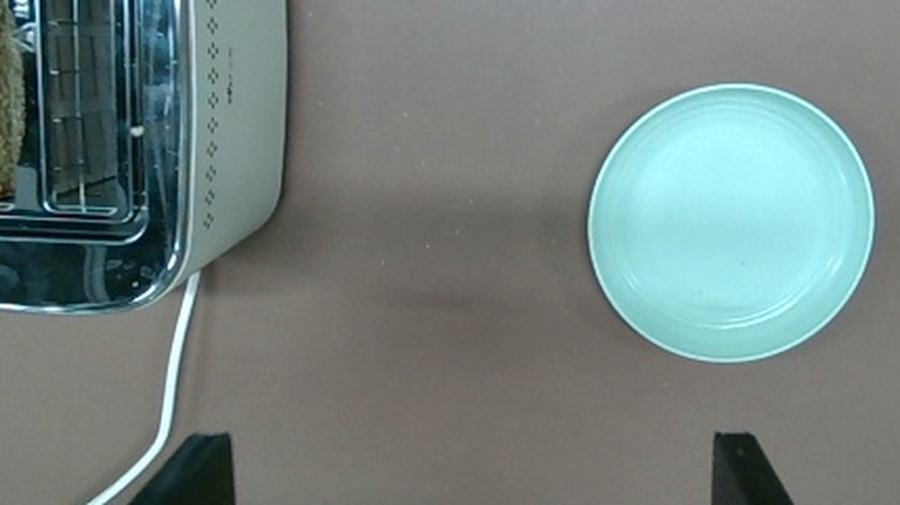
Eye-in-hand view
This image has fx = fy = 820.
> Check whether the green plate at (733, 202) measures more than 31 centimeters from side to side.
no
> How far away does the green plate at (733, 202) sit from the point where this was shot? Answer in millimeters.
580 millimeters
